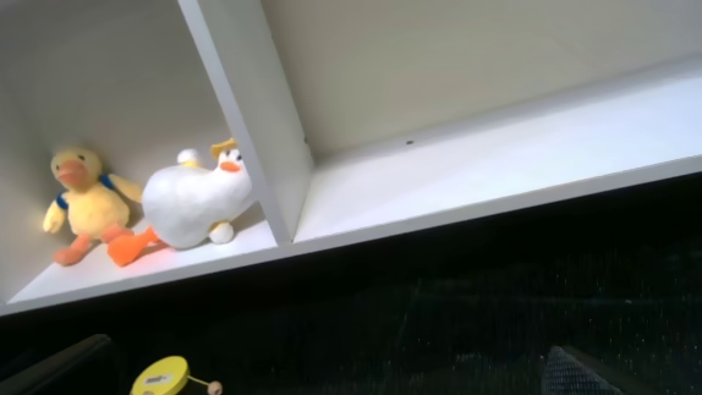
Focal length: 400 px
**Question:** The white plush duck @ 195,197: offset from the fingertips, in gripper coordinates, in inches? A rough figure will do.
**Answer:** 4 inches to the left, 3 inches down, 9 inches forward

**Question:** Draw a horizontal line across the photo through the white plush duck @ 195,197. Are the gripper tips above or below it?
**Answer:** below

